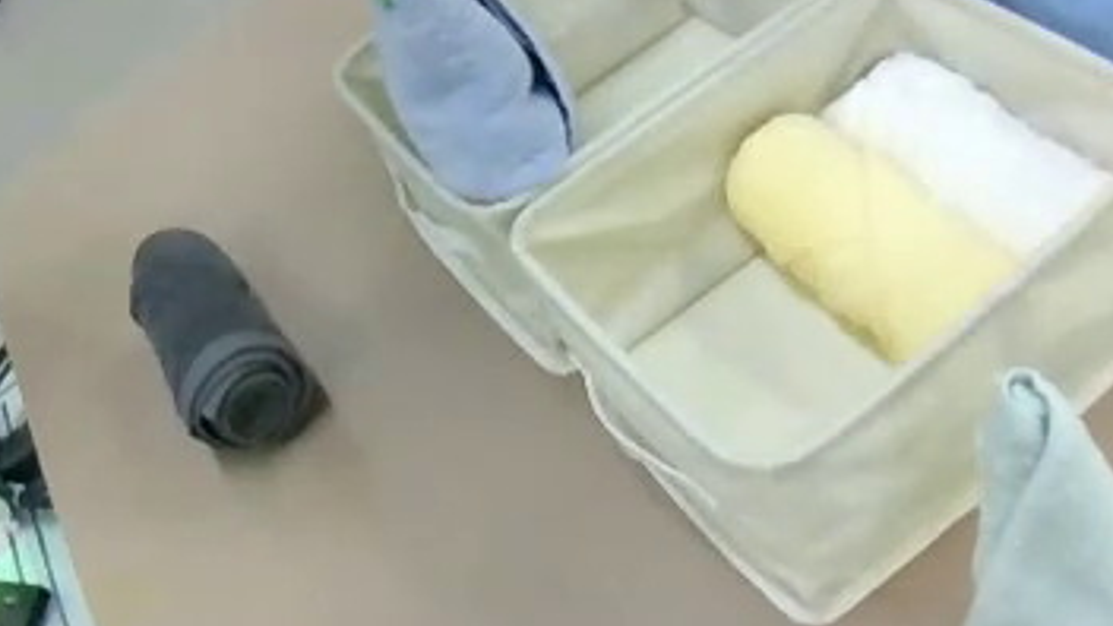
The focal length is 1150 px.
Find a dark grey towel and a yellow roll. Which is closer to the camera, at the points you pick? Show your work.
Dark grey towel: pixel (248, 393), depth ≈ 69.5 cm
Yellow roll: pixel (896, 263), depth ≈ 55.2 cm
Comparison: 55.2 < 69.5
Closer to the camera: yellow roll
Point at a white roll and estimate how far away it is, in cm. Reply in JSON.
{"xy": [921, 115], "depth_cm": 59.4}
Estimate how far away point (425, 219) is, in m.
0.749
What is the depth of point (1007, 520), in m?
0.374
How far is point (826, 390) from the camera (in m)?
0.608
